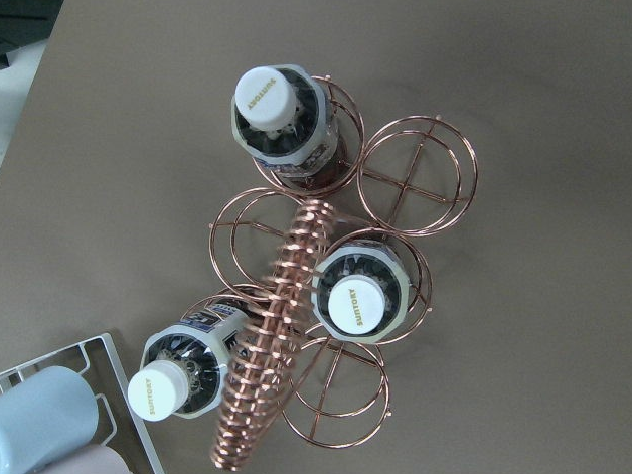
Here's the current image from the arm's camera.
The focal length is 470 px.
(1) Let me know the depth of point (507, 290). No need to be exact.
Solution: About 0.44 m.
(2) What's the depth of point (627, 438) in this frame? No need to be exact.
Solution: About 0.44 m.
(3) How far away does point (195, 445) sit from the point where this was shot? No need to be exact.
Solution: About 0.48 m.
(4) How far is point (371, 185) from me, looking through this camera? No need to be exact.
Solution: About 0.45 m.
